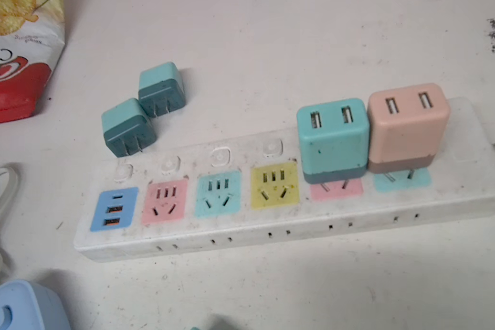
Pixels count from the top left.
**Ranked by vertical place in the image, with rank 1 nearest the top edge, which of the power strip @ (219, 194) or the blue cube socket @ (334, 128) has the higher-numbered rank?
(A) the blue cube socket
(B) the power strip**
B

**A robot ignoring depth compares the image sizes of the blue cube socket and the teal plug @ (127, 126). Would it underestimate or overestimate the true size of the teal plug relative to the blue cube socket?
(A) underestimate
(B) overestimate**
A

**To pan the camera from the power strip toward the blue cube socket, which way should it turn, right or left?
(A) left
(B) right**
B

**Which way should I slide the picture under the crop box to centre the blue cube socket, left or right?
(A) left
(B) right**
A

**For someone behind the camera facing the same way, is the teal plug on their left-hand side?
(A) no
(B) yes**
B

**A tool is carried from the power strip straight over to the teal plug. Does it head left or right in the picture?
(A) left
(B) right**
A

